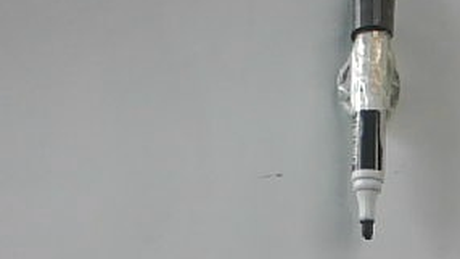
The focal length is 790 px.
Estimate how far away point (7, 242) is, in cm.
37.0
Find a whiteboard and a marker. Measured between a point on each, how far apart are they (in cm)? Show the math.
Whiteboard: at (34, 211), depth ≈ 37.2 cm
Marker: at (369, 97), depth ≈ 35.8 cm
Difference in the image plane ≈ 16.5 cm
Depth difference = 37.2 − 35.8 = 1.4 cm
Total distance = √(difference in the image plane² + depth difference²) = √(16.5² + 1.4²) = 16.6 cm
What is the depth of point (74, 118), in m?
0.380
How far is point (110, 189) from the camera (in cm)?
37.4
